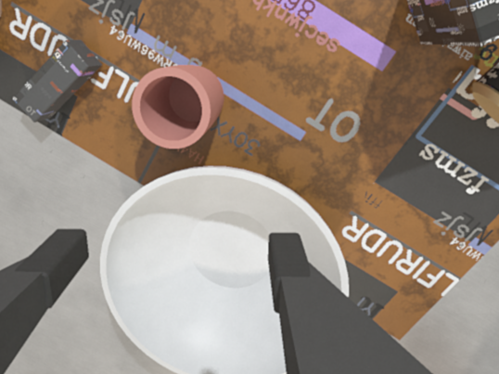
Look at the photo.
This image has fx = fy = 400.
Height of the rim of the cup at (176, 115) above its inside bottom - 5.3 centimeters
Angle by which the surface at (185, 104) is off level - 0 degrees
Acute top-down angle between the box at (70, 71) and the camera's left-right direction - 39 degrees
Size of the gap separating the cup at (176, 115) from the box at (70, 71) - 4.9 centimeters
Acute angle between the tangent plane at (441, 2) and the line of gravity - 0 degrees
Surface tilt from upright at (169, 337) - 33 degrees
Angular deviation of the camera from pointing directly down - 21 degrees
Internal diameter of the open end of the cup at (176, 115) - 3.9 centimeters
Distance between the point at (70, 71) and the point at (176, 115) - 7.9 centimeters
